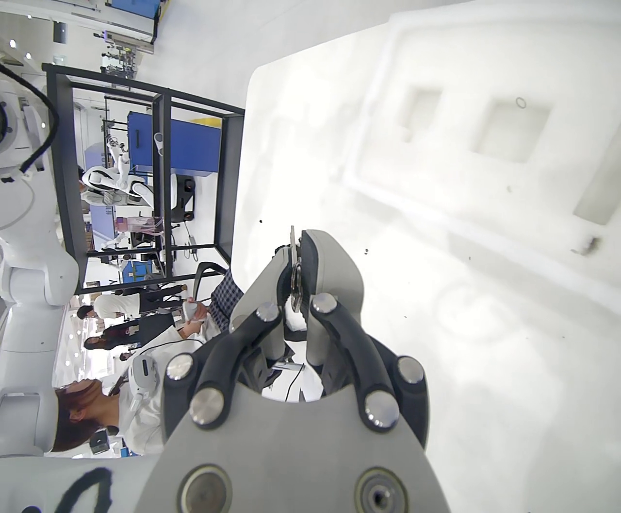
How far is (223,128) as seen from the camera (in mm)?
1215

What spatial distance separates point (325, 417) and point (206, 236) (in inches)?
109.05

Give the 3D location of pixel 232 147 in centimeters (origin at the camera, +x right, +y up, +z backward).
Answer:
(-35.9, 49.5, -115.1)

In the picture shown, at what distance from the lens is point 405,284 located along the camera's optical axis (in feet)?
1.02

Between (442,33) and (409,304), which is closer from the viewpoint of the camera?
(442,33)

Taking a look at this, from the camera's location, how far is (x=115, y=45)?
12.200ft

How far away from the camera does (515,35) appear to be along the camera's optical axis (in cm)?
17.4

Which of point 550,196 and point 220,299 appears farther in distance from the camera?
point 220,299

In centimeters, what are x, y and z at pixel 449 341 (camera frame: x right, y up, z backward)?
(17.6, -11.4, -27.0)

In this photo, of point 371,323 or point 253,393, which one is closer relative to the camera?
point 253,393

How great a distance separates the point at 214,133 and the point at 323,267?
2193 millimetres

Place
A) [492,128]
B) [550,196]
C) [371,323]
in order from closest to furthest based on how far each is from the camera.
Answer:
[550,196]
[492,128]
[371,323]

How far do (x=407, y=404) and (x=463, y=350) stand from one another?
26.1cm

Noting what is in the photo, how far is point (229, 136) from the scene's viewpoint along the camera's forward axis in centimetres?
116.7

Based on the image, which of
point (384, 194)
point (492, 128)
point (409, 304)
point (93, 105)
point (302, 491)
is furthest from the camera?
point (93, 105)

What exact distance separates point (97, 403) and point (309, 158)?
0.97 m

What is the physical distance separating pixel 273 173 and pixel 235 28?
2019mm

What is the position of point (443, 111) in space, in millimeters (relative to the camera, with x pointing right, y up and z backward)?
(144, 139, -229)

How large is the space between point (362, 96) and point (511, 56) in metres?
0.19

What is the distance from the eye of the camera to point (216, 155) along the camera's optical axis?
2.00m

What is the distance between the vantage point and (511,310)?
0.22 meters

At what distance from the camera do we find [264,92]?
1.734ft

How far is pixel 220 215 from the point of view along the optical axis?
134.2 cm
